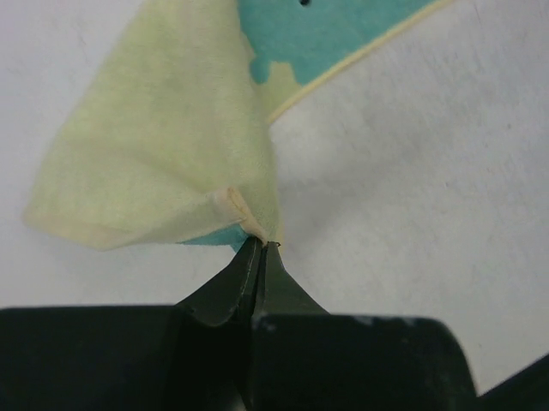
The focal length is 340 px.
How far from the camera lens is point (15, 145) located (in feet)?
0.904

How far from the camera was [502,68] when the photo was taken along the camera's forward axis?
27.3 cm

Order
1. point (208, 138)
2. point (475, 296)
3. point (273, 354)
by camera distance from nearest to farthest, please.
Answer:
point (273, 354) → point (208, 138) → point (475, 296)

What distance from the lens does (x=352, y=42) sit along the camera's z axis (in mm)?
269

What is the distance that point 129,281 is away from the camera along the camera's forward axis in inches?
11.36

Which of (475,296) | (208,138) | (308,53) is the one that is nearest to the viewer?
(208,138)

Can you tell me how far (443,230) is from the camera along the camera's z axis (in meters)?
0.287

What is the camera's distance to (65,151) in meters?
0.272

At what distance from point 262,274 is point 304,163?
0.189 m

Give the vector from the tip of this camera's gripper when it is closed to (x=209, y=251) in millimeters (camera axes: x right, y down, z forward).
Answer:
(-48, 18, 137)

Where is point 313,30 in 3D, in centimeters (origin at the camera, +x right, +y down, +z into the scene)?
(3.3, -14.3, 26.7)

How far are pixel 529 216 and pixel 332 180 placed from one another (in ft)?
0.570

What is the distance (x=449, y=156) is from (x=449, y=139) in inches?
0.53

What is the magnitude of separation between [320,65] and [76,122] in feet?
0.664

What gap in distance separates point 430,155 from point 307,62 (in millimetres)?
127

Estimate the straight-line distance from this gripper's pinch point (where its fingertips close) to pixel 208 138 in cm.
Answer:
12.7

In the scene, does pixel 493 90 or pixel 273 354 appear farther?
pixel 493 90

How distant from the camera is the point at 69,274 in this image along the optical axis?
0.943 ft

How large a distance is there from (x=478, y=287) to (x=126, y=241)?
0.299 metres

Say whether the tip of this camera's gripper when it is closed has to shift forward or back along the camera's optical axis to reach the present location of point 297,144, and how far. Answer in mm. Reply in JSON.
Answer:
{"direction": "forward", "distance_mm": 128}

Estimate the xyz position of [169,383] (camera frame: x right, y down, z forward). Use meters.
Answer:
(-0.011, 0.018, 0.034)

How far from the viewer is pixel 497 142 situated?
27.9 centimetres

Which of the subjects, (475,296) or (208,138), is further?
(475,296)

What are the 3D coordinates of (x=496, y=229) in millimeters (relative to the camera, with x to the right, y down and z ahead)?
(192, 18, 287)

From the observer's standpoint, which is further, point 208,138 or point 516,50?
point 516,50

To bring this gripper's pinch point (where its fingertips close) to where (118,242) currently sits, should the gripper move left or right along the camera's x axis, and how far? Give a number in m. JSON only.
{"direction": "left", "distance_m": 0.117}

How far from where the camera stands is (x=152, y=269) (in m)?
0.288
